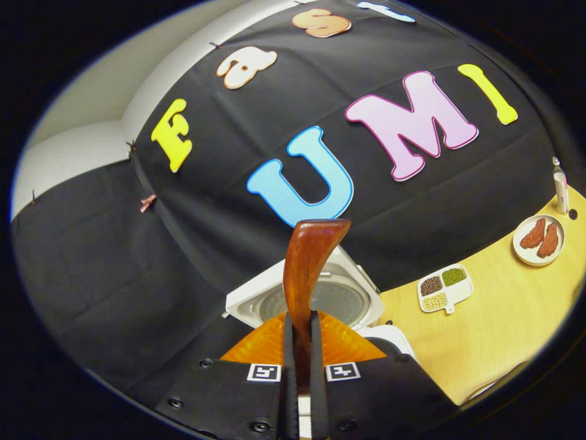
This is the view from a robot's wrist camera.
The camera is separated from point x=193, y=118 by 59.5 cm.
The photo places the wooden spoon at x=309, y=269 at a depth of 10.4 cm.
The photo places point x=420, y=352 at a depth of 28.6 cm.
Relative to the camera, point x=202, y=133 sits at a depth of 60.8 cm.
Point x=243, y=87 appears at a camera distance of 53.3 cm.
